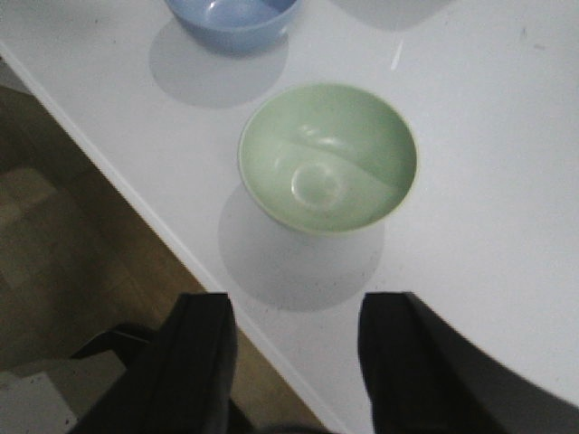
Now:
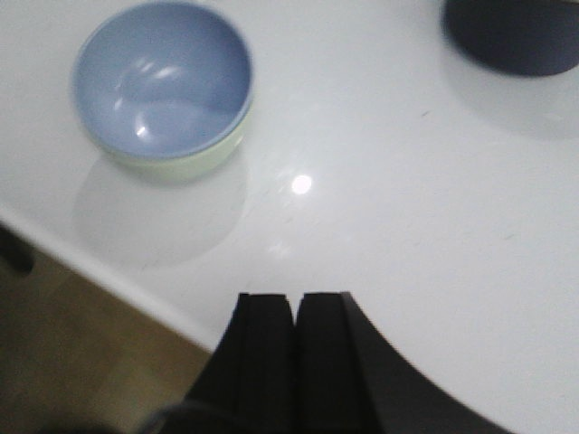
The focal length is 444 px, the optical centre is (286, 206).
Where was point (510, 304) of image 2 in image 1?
out of view
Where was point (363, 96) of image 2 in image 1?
[536, 185]
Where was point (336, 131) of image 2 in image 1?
[495, 221]
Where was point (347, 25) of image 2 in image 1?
[541, 90]
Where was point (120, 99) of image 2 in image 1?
[281, 136]
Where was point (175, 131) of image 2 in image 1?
[325, 180]
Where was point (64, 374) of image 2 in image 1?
[145, 296]
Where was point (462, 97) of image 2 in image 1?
out of view
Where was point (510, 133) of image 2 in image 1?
out of view
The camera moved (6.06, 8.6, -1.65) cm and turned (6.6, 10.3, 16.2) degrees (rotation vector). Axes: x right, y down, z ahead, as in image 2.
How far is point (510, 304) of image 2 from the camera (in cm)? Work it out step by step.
Match in image 1: out of view, so can't triangulate
Estimated depth ≈ 33.2 cm
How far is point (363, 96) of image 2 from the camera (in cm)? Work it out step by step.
Match in image 1: (536, 185)
Lens distortion: small
Without the rotation = (536, 185) rotated by (-6.6, -10.3, -16.2) degrees = (432, 183)
Parallax in y = 183 - 96 = 87 px
Pixels from centre = 183 - 206 = -23 px
Depth = (focal length * move down - pixels from centre * move ahead) / parallax = (444 * 8.6 - (-23) * (-1.65)) / 87 = (3818.4 - 37.95) / 87 = 3780.45 / 87 = 43.5 cm
